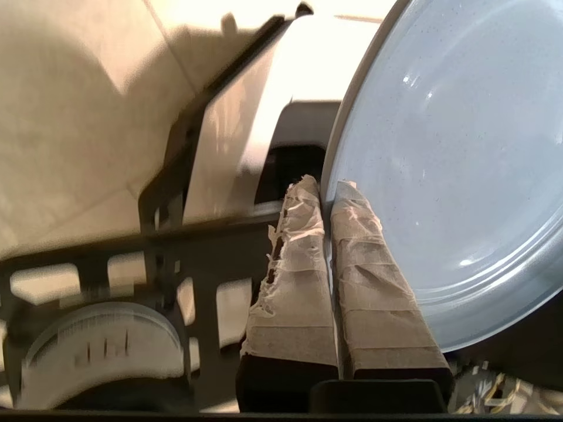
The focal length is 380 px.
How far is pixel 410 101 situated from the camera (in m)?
0.151

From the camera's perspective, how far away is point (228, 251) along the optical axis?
258 mm

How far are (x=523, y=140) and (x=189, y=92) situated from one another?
1.847 feet

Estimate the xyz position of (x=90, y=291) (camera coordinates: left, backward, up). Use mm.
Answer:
(114, -228, -48)

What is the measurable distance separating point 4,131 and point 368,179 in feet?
2.021

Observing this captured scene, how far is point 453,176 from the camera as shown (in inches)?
7.13

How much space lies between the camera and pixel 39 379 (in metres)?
0.181

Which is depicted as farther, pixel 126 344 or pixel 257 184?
pixel 257 184

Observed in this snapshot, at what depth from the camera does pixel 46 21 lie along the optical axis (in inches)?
21.33

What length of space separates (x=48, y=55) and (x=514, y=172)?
618mm

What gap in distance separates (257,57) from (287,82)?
4.3 centimetres

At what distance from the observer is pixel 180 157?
463 millimetres

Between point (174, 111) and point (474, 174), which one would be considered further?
point (174, 111)

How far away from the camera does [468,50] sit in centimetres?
14.7

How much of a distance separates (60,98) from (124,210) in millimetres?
204

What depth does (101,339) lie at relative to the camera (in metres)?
0.188

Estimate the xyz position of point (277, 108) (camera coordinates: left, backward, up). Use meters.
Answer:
(0.004, -0.454, 0.122)

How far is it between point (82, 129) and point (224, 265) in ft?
1.551

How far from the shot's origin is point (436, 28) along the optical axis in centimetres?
13.6

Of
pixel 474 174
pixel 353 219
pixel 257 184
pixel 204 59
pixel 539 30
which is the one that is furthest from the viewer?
pixel 204 59

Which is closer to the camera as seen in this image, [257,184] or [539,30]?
[539,30]

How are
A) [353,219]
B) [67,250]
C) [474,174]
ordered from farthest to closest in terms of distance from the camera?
[67,250]
[474,174]
[353,219]

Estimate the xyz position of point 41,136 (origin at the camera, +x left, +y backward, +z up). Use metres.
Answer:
(0.367, -0.593, 0.114)
